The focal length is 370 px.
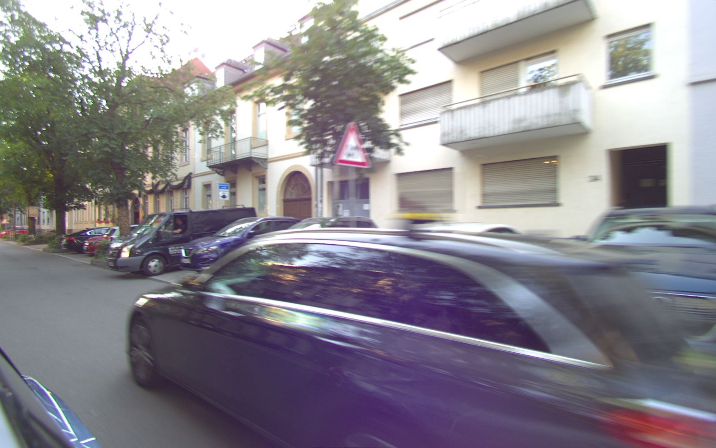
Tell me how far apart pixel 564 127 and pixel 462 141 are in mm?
2452

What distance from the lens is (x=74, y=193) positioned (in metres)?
22.6

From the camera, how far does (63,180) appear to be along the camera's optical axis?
877 inches

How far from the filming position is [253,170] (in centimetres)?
1933

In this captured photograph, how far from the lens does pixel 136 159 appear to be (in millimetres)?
15020

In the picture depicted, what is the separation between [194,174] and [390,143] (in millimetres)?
19103

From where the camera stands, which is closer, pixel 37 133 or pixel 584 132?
pixel 584 132

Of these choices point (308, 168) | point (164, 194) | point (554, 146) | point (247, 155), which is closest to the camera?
point (554, 146)

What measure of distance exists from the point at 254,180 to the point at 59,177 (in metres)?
12.1

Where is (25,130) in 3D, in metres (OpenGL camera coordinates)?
(-17.57, 4.78, -19.97)

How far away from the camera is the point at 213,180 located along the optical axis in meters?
22.2

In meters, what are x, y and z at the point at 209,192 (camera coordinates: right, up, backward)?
(-8.71, 1.82, -22.67)

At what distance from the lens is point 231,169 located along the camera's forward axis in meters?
20.3

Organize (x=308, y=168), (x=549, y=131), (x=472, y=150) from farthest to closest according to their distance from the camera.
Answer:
(x=308, y=168) → (x=472, y=150) → (x=549, y=131)

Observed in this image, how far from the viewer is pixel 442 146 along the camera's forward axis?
1078cm

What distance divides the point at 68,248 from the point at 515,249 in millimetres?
24539

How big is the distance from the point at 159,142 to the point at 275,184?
6060mm

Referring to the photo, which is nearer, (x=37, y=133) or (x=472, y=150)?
(x=472, y=150)

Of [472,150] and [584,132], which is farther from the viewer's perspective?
[472,150]

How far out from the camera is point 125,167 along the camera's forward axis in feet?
47.3

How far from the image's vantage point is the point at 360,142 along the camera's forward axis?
6472mm

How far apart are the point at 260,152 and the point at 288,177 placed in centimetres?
259

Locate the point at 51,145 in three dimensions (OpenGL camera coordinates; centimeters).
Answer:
(-1689, 421, -2090)
